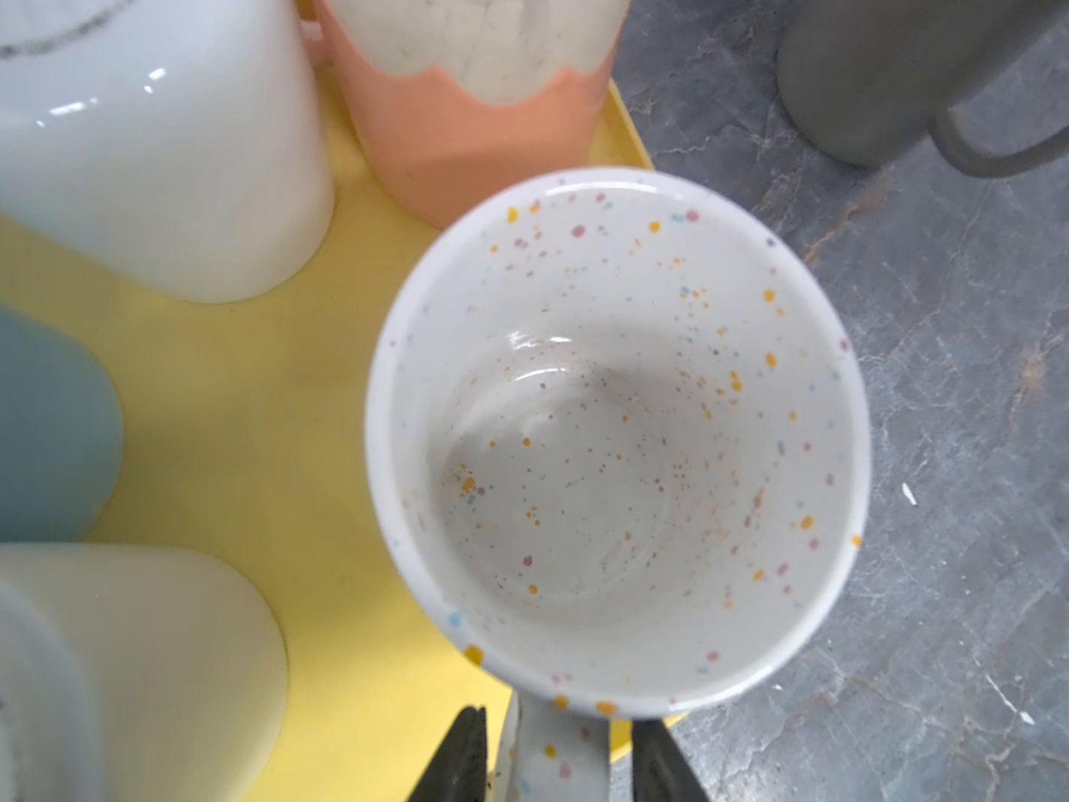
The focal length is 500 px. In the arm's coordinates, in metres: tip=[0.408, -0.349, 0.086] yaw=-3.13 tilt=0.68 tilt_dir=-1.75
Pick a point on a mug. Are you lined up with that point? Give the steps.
Mug: at (621, 293)
Going straight down, the gripper lands at: (555, 733)
Offset right in the picture ≈ 0.017 m
Offset up in the picture ≈ 0.086 m
Picture right, in the arm's axes = (cos(yaw), sin(yaw)) = (cos(-3.13), sin(-3.13)) = (-1.000, -0.012)
Picture up, in the arm's axes = (-sin(yaw), cos(yaw)) = (0.012, -1.000)
Move = offset right · picture right + offset up · picture up = 0.017 · (-1.000, -0.012) + 0.086 · (0.012, -1.000) = (-0.016, -0.086) m
Target = tip + move = (0.408, -0.349) + (-0.016, -0.086) = (0.392, -0.435) m
Distance to move = √((-0.016)² + (-0.086)²) = 0.087 m
Lined up (within 0.02 m)? 0.087 ≥ 0.02, so no
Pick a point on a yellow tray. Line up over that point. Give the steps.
Yellow tray: at (241, 381)
Going straight down, the gripper lands at: (555, 733)
Offset right in the picture ≈ -0.094 m
Offset up in the picture ≈ 0.084 m
Picture right, in the arm's axes = (cos(yaw), sin(yaw)) = (cos(-3.13), sin(-3.13)) = (-1.000, -0.012)
Picture up, in the arm's axes = (-sin(yaw), cos(yaw)) = (0.012, -1.000)
Move = offset right · picture right + offset up · picture up = -0.094 · (-1.000, -0.012) + 0.084 · (0.012, -1.000) = (0.095, -0.083) m
Target = tip + move = (0.408, -0.349) + (0.095, -0.083) = (0.503, -0.432) m
Distance to move = √(0.095² + (-0.083)²) = 0.126 m
Lined up already (within 0.02 m)? 0.126 ≥ 0.02, so no
